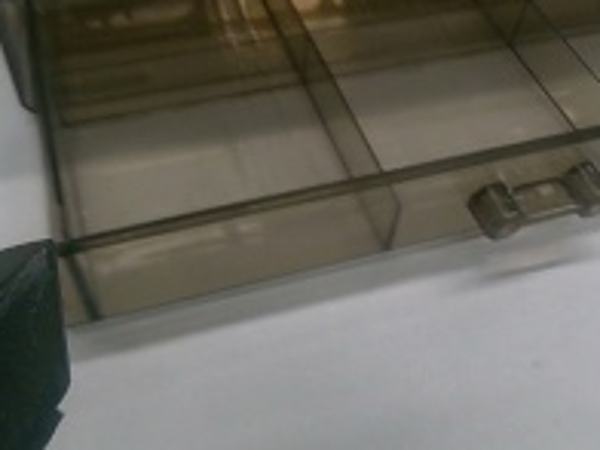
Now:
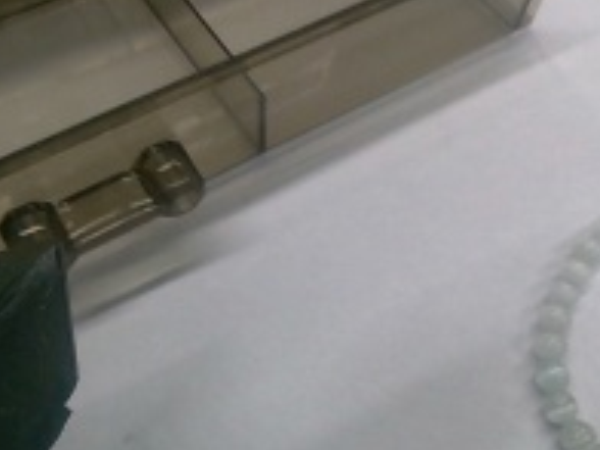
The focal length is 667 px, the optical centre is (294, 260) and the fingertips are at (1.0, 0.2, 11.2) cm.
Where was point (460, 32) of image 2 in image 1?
out of view
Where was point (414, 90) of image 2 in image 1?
out of view
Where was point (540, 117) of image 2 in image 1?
out of view
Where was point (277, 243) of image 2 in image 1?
out of view
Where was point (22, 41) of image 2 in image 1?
[433, 79]
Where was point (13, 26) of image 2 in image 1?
[427, 68]
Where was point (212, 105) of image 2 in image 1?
out of view
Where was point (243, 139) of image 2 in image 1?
out of view
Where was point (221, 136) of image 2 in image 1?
out of view
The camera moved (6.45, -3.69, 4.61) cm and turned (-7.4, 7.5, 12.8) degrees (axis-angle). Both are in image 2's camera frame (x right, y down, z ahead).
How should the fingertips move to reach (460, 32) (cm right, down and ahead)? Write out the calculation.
In image 1: out of view, so can't triangulate
Estimated depth: about 14.8 cm
Right of the camera = (x - centre x) * depth / focal length = (460 - 294) * 14.8 / 667 = 3.7 cm
Down from the camera = (y - centre y) * depth / focal length = (32 - 260) * 14.8 / 667 = -5.1 cm
Offset = (right, down, depth) - fingertips = (3.7, -5.1, 14.8) - (1.0, 0.2, 11.2) = (2.7, -5.3, 3.6) cm
Between the fingers? no
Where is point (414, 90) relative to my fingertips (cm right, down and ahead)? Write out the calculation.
In image 1: out of view, so can't triangulate
Estimated depth: about 15.3 cm
Right of the camera = (x - centre x) * depth / focal length = (414 - 294) * 15.3 / 667 = 2.8 cm
Down from the camera = (y - centre y) * depth / focal length = (90 - 260) * 15.3 / 667 = -3.9 cm
Offset = (right, down, depth) - fingertips = (2.8, -3.9, 15.3) - (1.0, 0.2, 11.2) = (1.8, -4.1, 4.1) cm
Between the fingers? no
